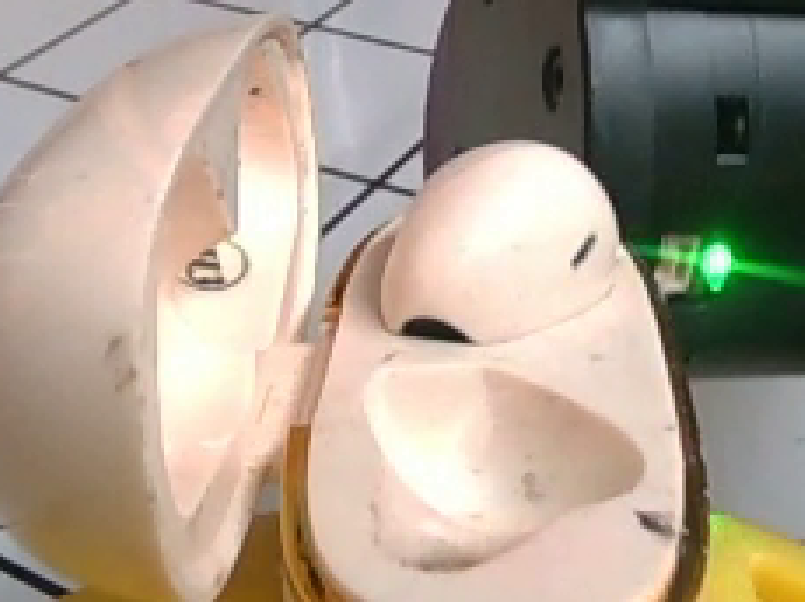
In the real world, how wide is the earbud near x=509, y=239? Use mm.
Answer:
Around 15 mm across.
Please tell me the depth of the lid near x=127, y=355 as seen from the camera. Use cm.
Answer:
The camera is 6.2 cm from the lid near x=127, y=355.
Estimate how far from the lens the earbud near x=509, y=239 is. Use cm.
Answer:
The earbud near x=509, y=239 sits about 8.9 cm away.
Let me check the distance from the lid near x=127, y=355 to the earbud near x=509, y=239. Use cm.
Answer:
They're about 3.3 cm apart.
